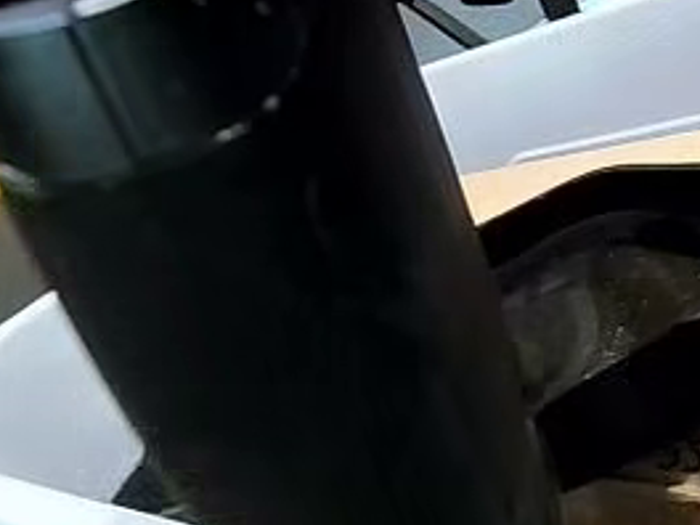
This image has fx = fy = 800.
Query: Of the spot at pixel column 420, row 221 and the spot at pixel column 560, row 380, which has the smaller depth?
Result: The spot at pixel column 420, row 221
Query: What distance is there between the spot at pixel column 269, row 436 and the spot at pixel column 563, row 245? No need to be exact.
Result: About 0.14 meters
Query: Measure the spot at pixel column 536, row 505 to the spot at pixel column 502, row 80, straight line. No need to be exact.
Result: About 0.40 meters
Query: What's the camera depth reading for the spot at pixel column 502, row 80? No need to be exact.
Result: About 0.45 meters
